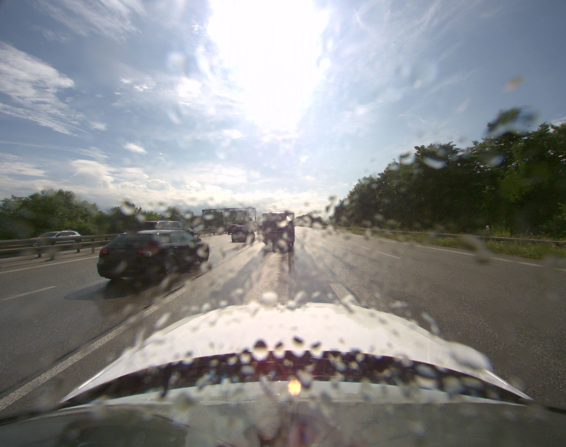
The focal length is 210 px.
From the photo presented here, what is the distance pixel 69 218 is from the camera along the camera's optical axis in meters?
39.8

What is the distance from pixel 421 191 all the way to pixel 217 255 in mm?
21010

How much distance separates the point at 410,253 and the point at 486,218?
797cm

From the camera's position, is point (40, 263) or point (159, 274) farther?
point (40, 263)

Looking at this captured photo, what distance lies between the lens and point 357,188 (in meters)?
38.6

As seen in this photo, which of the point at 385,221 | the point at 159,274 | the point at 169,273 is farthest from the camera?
the point at 385,221

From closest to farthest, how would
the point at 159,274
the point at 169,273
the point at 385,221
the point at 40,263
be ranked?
the point at 159,274
the point at 169,273
the point at 40,263
the point at 385,221

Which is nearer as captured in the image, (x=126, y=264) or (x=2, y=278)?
(x=126, y=264)

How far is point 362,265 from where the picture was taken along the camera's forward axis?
761 cm

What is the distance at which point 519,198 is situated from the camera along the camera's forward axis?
1268cm

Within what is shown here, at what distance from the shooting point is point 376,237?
2310 cm

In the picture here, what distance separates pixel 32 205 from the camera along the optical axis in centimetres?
3052

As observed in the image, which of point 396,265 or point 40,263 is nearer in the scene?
point 396,265

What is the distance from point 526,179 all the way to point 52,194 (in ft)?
204

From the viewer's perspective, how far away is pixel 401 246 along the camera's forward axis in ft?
44.3

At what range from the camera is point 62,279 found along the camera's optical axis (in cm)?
620

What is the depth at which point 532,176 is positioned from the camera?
12925 millimetres

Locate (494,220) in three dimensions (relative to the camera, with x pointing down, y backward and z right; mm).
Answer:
(-93, -13649, 13367)

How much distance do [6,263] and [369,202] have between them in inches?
1531

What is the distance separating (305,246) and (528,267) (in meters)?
10.1

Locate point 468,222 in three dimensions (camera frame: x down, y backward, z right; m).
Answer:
(0.01, -15.27, 13.11)

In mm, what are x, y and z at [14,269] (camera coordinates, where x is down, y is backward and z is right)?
(1724, -7789, -10004)

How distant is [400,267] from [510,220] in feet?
38.6
